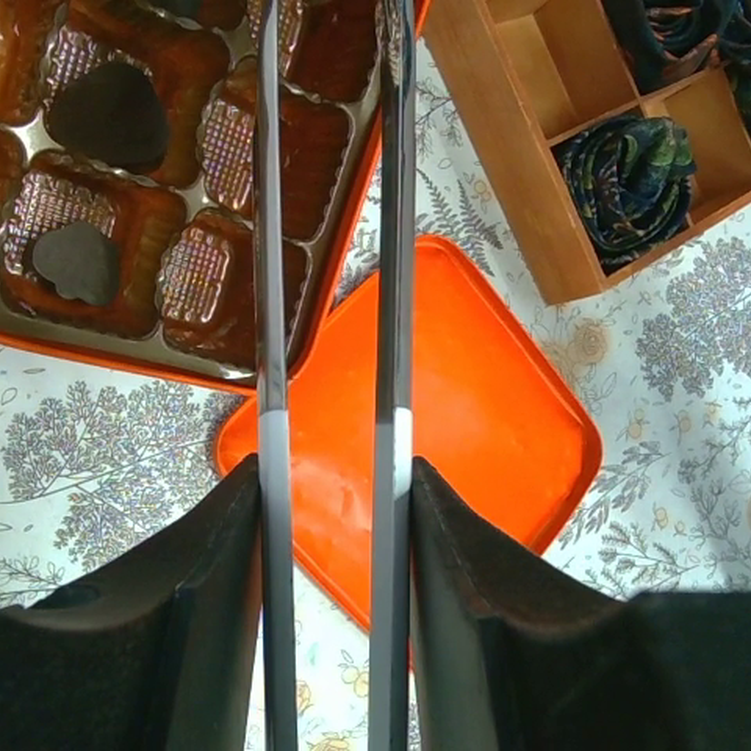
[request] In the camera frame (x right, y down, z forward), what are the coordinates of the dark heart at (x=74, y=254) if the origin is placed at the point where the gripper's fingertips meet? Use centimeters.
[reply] (-7.4, -5.5, 3.7)
